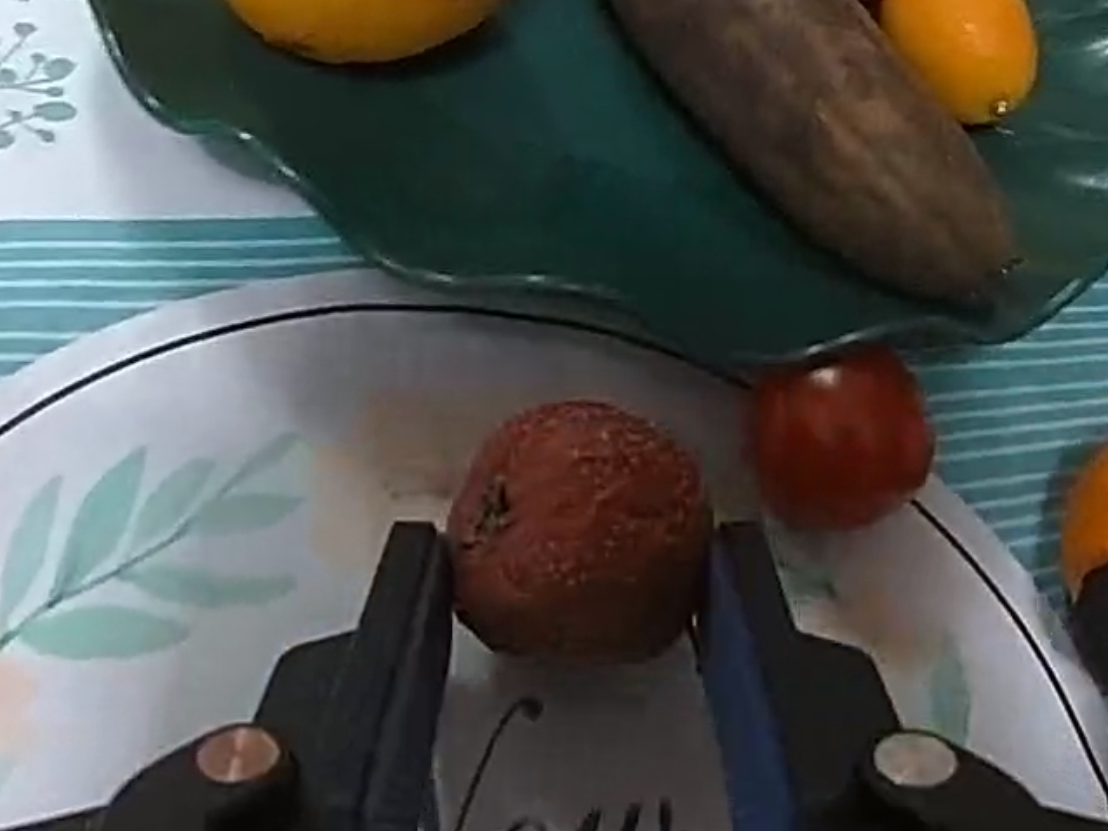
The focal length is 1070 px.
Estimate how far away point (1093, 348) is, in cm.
18.8
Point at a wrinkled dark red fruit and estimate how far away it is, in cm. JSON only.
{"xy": [578, 538], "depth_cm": 11.1}
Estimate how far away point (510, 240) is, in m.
0.152
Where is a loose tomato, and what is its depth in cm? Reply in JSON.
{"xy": [839, 442], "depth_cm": 13.9}
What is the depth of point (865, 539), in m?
0.155
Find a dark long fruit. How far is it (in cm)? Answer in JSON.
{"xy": [774, 51], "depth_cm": 16.2}
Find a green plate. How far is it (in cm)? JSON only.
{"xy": [566, 190], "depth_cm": 17.4}
